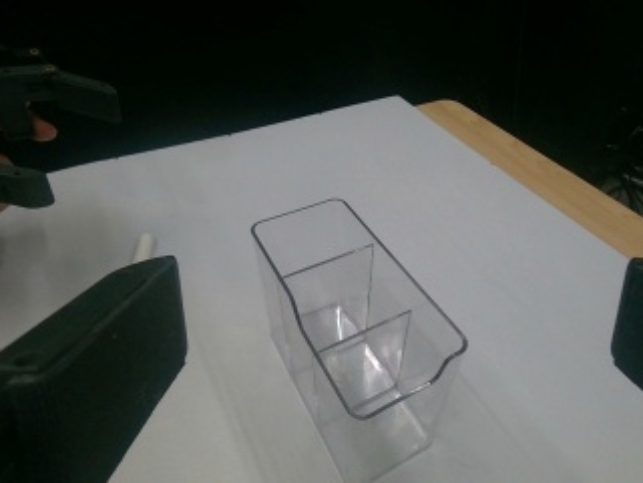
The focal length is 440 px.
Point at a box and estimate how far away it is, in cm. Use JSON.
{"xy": [366, 391], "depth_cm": 28.8}
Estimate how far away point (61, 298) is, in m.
0.340
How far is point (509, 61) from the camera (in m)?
1.440
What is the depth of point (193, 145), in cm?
51.3
